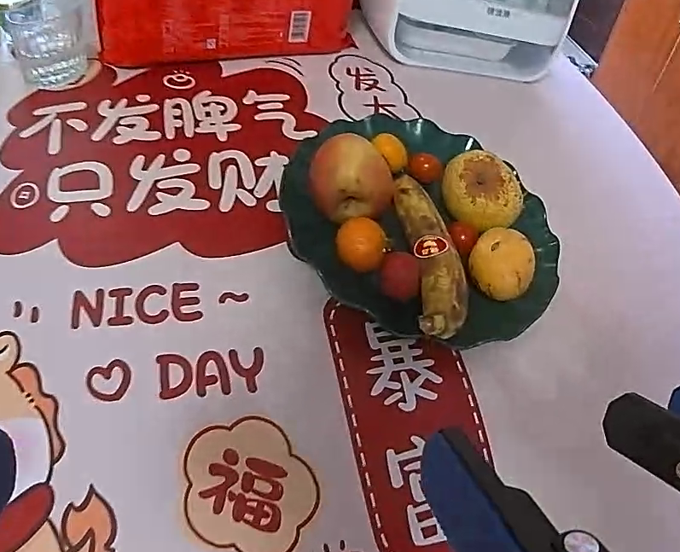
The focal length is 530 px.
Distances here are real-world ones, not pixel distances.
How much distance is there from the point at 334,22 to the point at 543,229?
326mm

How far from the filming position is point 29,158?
40.6 centimetres

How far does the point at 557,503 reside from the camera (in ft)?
1.06

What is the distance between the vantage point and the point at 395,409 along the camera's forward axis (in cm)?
34.0

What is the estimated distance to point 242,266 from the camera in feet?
1.25

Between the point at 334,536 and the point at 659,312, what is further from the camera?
the point at 659,312

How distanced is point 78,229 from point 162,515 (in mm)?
229

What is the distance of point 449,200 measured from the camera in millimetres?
427

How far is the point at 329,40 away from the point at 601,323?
0.42 meters

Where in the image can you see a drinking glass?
(45, 48)

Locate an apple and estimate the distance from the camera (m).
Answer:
(346,177), 0.373 m

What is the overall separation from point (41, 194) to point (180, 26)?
0.768 ft

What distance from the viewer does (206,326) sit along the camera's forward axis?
345 millimetres

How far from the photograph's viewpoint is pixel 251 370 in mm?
334

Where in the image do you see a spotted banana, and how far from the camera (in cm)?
[427, 256], 37.6 cm

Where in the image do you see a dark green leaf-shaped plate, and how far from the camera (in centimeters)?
[532,299], 39.0 centimeters

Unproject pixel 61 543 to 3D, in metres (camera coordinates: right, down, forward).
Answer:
(-0.150, 0.155, 0.239)

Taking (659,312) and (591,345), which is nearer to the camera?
(591,345)

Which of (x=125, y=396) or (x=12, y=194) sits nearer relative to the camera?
(x=125, y=396)

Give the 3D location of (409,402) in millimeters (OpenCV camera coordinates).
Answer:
(49, 83, 346)

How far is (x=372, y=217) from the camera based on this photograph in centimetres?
39.3
